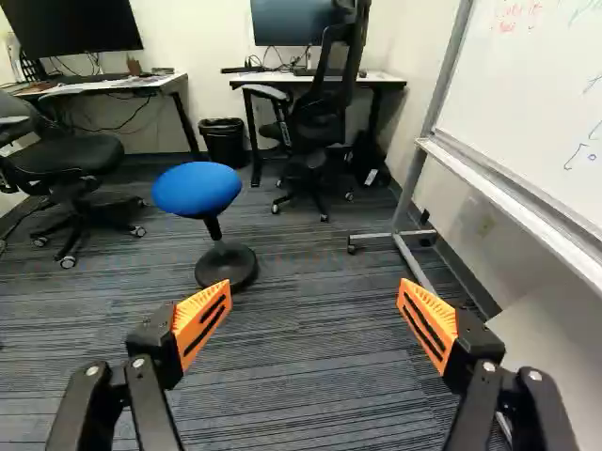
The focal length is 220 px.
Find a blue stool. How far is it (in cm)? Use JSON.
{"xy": [198, 190], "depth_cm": 78.1}
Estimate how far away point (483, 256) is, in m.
1.05
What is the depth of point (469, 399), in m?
0.09
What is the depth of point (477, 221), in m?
1.08
